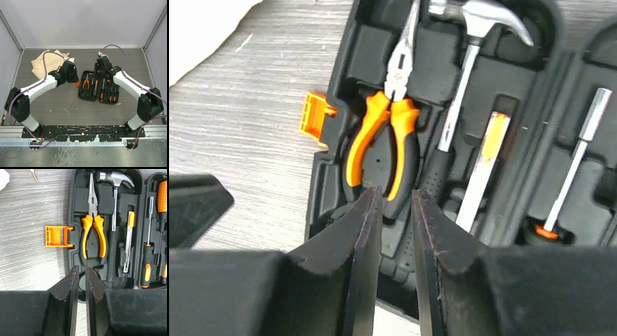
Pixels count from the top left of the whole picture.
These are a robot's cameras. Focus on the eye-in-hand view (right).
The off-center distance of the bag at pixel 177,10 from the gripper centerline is 0.203 m left.
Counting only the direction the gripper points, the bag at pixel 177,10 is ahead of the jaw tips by 0.220 m.
